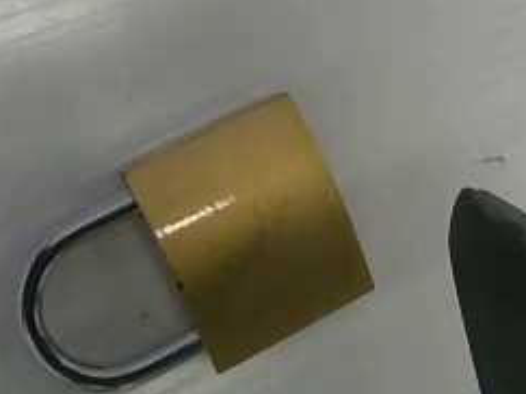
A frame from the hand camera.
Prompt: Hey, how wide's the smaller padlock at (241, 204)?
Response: approx. 4.7 cm

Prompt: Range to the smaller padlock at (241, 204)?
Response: approx. 17.5 cm

